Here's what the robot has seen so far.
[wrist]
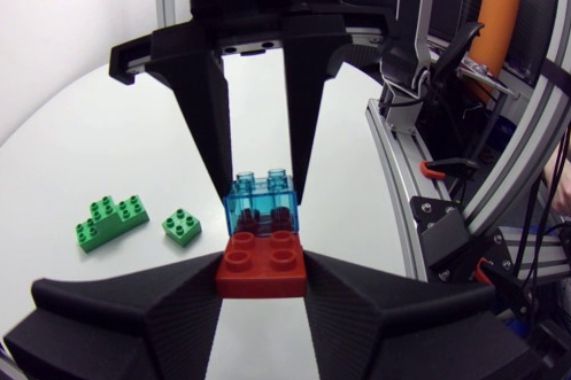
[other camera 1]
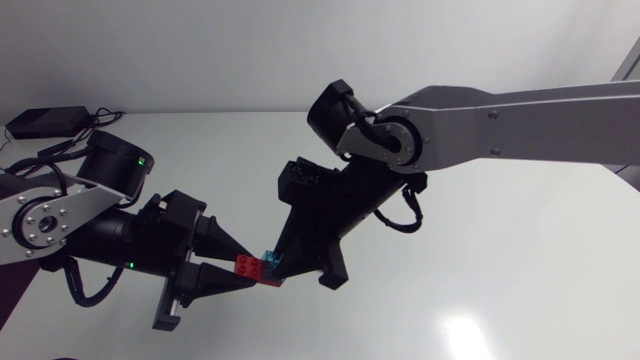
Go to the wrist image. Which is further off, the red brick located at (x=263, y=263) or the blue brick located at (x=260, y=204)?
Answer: the blue brick
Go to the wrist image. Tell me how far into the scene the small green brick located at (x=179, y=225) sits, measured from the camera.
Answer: 27.0 centimeters
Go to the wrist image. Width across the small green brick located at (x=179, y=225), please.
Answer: 3.7 centimeters
